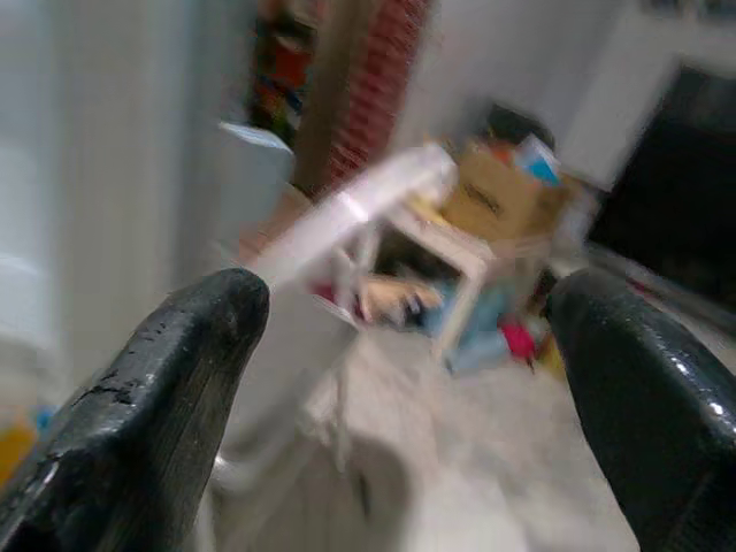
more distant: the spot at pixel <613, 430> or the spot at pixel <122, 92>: The spot at pixel <122, 92>
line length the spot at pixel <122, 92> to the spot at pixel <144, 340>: 21.6 cm
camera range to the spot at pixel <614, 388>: 7.6 cm
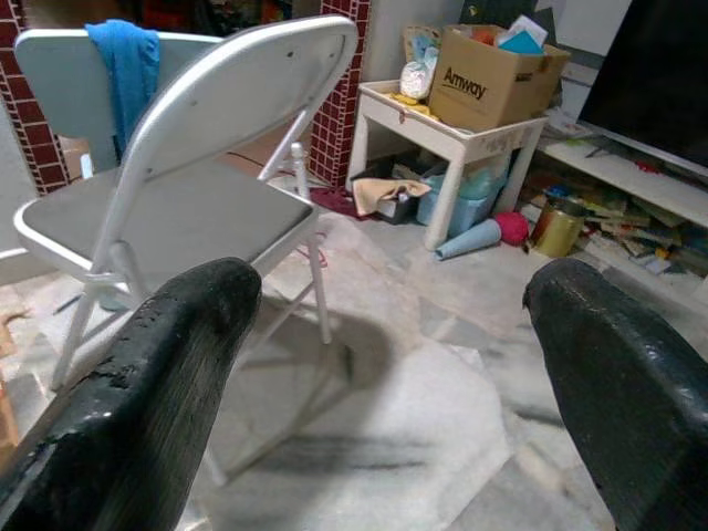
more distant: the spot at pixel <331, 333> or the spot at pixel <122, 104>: The spot at pixel <331, 333>
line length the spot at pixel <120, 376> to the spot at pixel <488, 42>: 155.7 cm
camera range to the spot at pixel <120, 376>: 5.7 cm
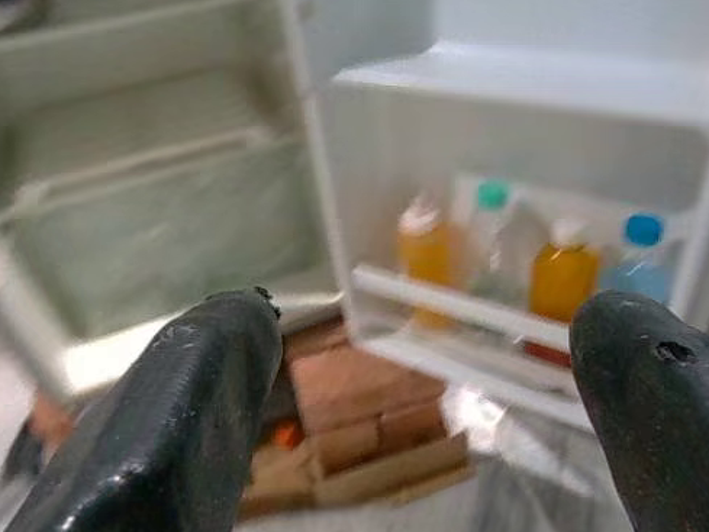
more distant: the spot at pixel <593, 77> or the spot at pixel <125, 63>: The spot at pixel <125, 63>
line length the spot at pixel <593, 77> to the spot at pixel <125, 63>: 67.8 cm
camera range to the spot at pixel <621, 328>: 8.6 cm
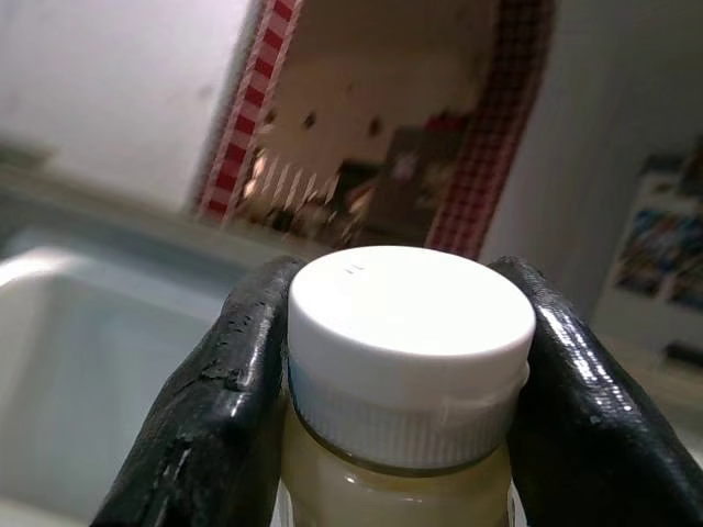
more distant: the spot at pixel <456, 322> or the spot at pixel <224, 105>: The spot at pixel <224, 105>
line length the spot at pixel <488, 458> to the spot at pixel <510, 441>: 0.7 cm
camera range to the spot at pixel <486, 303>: 6.6 cm
